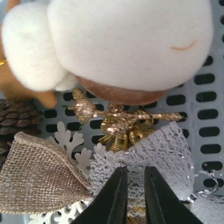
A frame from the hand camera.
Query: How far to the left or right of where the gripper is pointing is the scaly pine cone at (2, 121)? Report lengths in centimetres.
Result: The lateral shift required before the jaws line up with the scaly pine cone at (2, 121) is 7.0 centimetres to the left.
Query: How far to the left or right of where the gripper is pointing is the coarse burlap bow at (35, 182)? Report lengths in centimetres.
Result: The lateral shift required before the jaws line up with the coarse burlap bow at (35, 182) is 5.4 centimetres to the left.
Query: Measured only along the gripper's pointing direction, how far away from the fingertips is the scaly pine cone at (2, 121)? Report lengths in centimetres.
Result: Measured along the approach axis, the fingertips are short of the scaly pine cone at (2, 121) by 1.0 centimetres.
